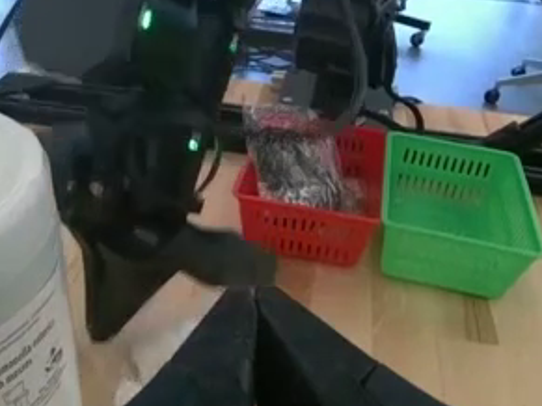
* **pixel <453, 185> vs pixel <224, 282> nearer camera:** pixel <224, 282>
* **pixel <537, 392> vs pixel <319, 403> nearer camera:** pixel <319, 403>
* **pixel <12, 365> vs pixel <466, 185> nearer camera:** pixel <12, 365>
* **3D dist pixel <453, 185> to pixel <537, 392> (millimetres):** 217
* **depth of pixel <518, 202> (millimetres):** 506
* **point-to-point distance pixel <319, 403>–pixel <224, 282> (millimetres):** 229
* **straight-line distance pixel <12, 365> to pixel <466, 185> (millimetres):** 478
